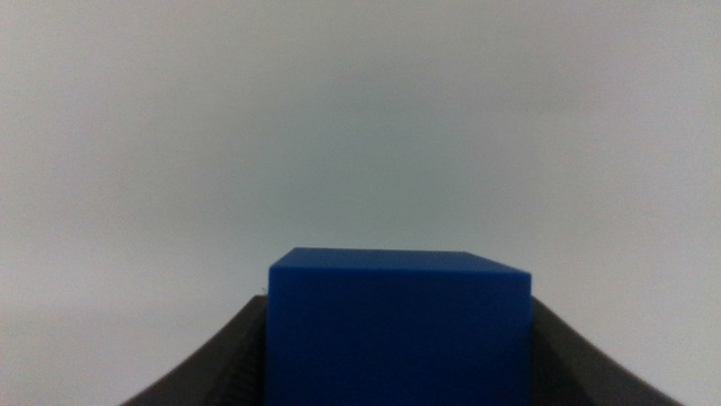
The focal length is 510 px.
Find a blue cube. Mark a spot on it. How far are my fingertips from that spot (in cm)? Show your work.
Where the fingertips would meet: pixel (389, 337), depth ≈ 11.9 cm
Blue cube: pixel (399, 328), depth ≈ 10.7 cm
Forward = object depth - fingertip depth = 10.7 - 11.9 = -1.2 cm
Right of the fingertips ≈ 0.2 cm
Down from the fingertips ≈ -0.5 cm
Distance = √(forward² + right² + down²) = √((-1.2)² + 0.2² + (-0.5)²) = 1.3 cm
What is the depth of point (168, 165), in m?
0.29
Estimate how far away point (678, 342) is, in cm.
29.0
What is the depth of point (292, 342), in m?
0.11
